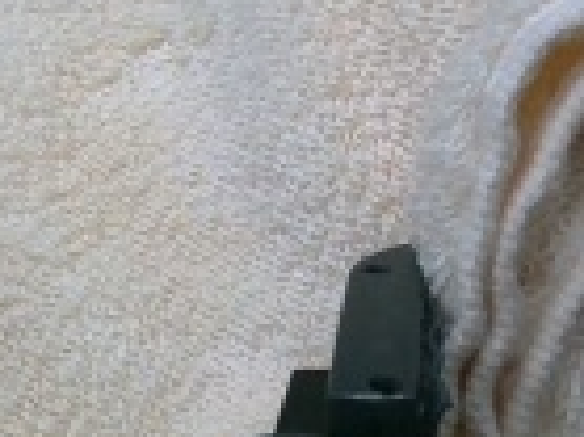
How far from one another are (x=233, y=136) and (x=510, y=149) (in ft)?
0.146

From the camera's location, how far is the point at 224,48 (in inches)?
5.12

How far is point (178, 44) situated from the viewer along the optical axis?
137 mm

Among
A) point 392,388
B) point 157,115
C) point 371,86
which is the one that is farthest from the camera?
point 157,115

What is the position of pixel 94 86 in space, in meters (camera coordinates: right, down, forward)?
(-0.028, -0.019, 0.139)

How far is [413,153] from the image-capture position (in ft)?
0.321

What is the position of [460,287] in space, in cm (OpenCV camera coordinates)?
(1.7, 0.7, 8.8)

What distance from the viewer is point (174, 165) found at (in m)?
0.124

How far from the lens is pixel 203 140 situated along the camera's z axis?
0.406 ft

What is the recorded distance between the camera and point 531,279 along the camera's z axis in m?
0.088

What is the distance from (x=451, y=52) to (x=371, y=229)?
2.1cm

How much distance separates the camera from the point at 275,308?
10.4cm

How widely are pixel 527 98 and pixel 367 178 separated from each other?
2.2 centimetres

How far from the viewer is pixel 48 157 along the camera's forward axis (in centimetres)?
13.2

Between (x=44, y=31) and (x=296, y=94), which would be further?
(x=44, y=31)

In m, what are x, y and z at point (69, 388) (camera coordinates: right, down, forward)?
(-0.025, 0.020, 0.108)

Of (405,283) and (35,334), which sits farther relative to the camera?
(35,334)

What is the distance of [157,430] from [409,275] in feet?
0.109

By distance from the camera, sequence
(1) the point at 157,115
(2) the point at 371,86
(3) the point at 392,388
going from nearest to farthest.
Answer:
(3) the point at 392,388
(2) the point at 371,86
(1) the point at 157,115

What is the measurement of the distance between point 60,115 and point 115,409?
5.0 centimetres

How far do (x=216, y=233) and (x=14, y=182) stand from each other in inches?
1.29

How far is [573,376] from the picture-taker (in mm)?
88

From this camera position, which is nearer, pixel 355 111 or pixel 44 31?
pixel 355 111
